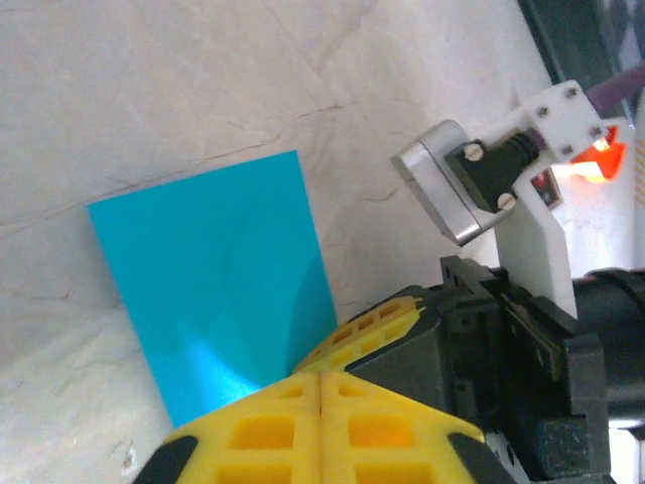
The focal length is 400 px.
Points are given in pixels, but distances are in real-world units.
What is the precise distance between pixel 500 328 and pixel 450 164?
0.195 feet

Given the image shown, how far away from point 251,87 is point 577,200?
0.349m

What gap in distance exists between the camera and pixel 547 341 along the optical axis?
11.5 cm

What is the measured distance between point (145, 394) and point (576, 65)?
0.362 metres

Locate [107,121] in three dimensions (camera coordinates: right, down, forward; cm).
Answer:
(-6.5, -3.8, 12.2)

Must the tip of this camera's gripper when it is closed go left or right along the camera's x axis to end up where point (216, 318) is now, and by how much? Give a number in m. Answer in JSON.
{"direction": "left", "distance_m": 0.037}

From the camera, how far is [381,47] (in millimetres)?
195

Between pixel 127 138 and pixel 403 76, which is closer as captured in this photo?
pixel 127 138

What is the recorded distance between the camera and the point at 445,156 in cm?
12.9

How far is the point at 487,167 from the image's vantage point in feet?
0.401

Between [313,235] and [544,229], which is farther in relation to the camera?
[313,235]

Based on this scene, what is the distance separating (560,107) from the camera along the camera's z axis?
0.380ft

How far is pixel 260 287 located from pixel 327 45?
11.0 cm

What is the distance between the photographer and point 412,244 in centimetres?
21.9

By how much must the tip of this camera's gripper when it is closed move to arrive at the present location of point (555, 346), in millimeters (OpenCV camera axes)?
(68, -6, 20)

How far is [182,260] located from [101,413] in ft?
0.181

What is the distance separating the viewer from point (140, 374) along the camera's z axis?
0.133 m

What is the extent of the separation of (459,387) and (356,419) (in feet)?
0.283

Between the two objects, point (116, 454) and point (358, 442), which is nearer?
point (358, 442)

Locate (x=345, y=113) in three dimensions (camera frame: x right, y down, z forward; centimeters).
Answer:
(1.3, -6.0, 18.3)

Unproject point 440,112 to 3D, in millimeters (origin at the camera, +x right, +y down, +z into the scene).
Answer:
(72, -76, 229)

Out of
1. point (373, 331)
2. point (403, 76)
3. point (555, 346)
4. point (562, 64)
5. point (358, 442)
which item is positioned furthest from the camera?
point (562, 64)

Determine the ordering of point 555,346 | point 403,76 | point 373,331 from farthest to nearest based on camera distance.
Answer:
point 403,76
point 373,331
point 555,346

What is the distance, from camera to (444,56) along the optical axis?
9.00 inches

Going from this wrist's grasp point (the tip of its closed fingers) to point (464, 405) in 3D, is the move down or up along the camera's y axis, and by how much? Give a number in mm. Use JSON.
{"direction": "down", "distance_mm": 23}

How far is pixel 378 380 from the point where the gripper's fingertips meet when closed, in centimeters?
5.3

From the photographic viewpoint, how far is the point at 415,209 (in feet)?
0.718
